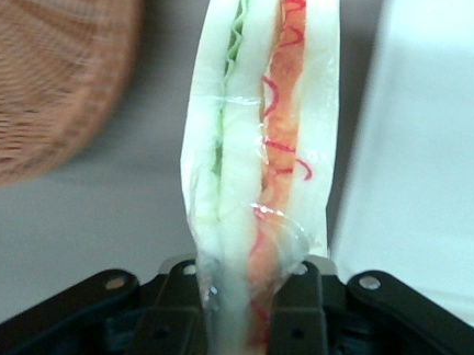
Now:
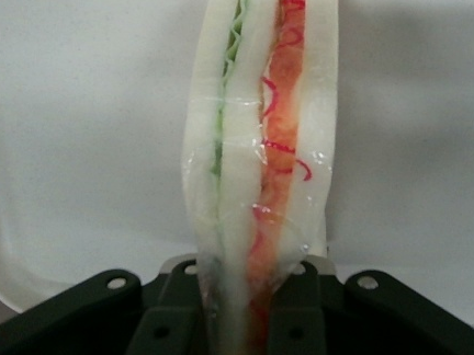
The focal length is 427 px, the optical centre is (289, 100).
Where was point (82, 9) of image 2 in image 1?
[470, 99]
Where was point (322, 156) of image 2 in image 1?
moved
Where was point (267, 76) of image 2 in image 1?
moved
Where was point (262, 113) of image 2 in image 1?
moved
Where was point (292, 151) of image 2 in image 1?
moved
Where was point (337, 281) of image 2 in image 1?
on the gripper
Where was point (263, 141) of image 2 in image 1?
moved
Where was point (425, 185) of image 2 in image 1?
out of view
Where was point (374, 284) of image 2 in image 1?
on the gripper
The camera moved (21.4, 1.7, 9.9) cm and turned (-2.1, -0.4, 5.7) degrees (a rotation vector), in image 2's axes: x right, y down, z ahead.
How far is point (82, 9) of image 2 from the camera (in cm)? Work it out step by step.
Match in image 1: (470, 99)
Lens distortion: small
Corrected for the turn = (470, 99) rotated by (2.1, 0.4, -5.7) degrees = (472, 65)
Shift in x = 472 - 82 = 390 px
Pixels from centre = 472 - 289 = 183 px
Depth = (focal length · move right - pixels from centre · move ahead) / shift = (427 · 21.4 - 183 · 9.9) / 390 = (9137.8 - 1811.7) / 390 = 7326.1 / 390 = 18.8 cm
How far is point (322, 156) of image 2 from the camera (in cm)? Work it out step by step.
Match in image 1: it moved, so can't triangulate
Depth by eye ≈ 12.4 cm
